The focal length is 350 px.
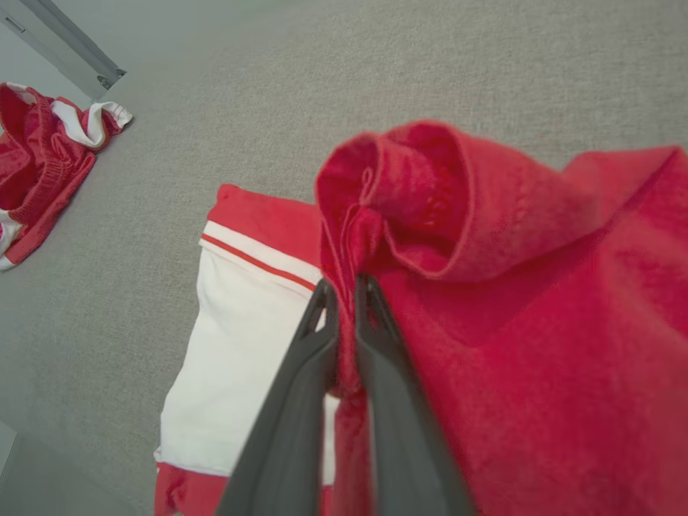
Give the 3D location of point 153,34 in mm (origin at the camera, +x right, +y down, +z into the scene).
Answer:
(-447, -528, 801)

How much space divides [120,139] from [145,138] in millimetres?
53

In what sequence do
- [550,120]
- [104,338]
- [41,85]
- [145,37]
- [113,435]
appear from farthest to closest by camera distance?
1. [145,37]
2. [41,85]
3. [104,338]
4. [113,435]
5. [550,120]

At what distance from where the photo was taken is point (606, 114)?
0.172m

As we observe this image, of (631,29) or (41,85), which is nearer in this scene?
(631,29)

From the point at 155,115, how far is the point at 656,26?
41.6 centimetres

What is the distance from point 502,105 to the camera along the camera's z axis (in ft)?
0.647

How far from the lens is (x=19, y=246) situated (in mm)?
359

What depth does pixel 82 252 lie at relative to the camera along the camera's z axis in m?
0.316

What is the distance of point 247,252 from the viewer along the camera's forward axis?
20.0cm

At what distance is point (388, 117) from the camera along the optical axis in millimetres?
226

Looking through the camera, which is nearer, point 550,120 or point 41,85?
point 550,120

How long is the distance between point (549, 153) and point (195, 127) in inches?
11.27

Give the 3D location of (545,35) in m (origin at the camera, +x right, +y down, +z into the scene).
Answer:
(0.119, -0.132, 0.208)

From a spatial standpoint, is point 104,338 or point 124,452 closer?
point 124,452

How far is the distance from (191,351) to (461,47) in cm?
25.3

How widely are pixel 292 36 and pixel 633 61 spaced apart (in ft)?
0.893

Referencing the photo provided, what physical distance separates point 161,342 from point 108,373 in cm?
5.7

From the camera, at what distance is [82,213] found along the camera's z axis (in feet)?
1.137

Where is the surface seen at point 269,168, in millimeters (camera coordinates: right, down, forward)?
(-54, -64, 252)

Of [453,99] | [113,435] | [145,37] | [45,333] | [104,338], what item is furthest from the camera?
[145,37]

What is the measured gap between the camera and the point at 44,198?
35.0 centimetres

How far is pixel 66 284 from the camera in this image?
30.9cm
